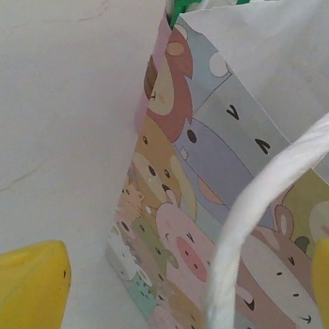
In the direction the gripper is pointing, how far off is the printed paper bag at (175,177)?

8.0 cm.

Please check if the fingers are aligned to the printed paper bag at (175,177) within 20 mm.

No.

